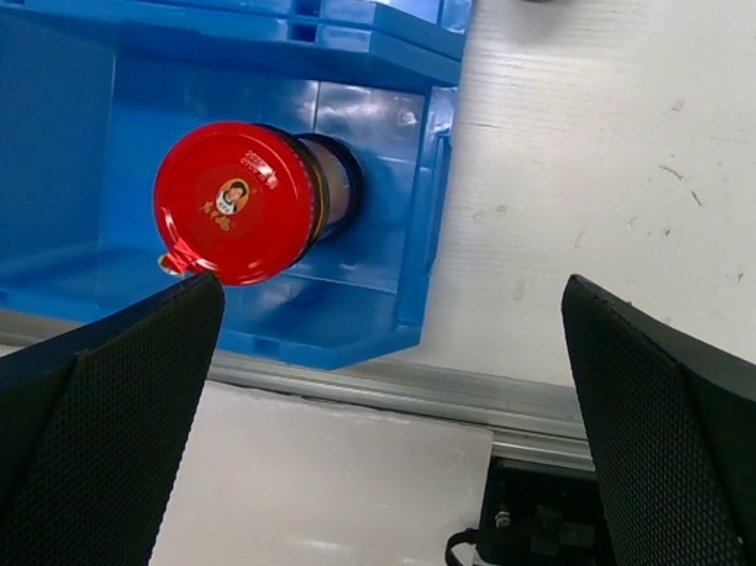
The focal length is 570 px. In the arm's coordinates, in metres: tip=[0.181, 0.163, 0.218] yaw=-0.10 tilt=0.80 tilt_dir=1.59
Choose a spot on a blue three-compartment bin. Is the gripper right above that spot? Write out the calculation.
Blue three-compartment bin: pixel (437, 180)
Spot straight below the gripper: (441, 226)
Offset right in the image ≈ -0.002 m
Offset up in the image ≈ 0.026 m
Image right, in the arm's axes = (cos(yaw), sin(yaw)) = (cos(-0.10), sin(-0.10)) = (0.995, -0.100)
Image up, in the arm's axes = (-sin(yaw), cos(yaw)) = (0.100, 0.995)
Move = offset right * image right + offset up * image up = -0.002 * (0.995, -0.100) + 0.026 * (0.100, 0.995) = (0.001, 0.026) m
Goal = tip + move = (0.181, 0.163) + (0.001, 0.026) = (0.182, 0.189) m
Distance to move = sqrt(0.001^2 + 0.026^2) = 0.026 m
Lined up (within 0.02 m)? 0.026 >= 0.02, so no
